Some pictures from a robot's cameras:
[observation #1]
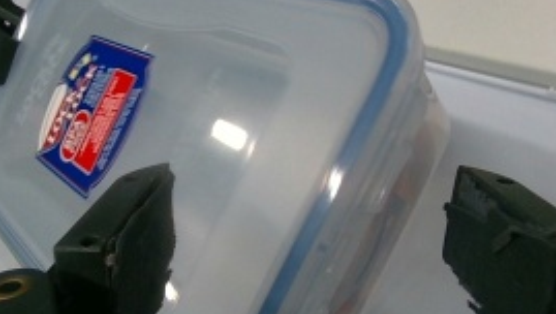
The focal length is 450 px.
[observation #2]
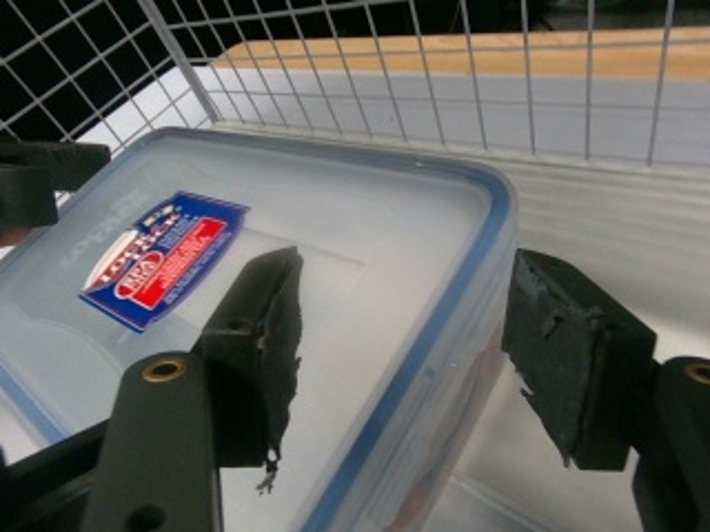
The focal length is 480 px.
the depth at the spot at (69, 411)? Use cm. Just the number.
15
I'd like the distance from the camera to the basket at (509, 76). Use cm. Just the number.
31
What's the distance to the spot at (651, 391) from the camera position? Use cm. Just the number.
7
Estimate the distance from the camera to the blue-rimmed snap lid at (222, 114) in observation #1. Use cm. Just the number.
14
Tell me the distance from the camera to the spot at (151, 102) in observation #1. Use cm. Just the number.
16
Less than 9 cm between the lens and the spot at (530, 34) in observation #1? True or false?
False
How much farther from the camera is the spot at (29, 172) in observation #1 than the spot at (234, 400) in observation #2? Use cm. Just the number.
11
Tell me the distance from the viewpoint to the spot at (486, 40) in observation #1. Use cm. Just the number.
20
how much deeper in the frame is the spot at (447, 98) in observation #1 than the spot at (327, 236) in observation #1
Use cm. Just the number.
10
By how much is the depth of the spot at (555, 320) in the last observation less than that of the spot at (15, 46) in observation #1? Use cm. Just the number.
12
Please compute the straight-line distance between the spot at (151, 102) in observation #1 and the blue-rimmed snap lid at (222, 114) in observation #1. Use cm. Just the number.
3
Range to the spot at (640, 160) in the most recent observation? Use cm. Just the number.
21
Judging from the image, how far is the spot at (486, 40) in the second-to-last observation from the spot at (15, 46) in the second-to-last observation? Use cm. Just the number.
21
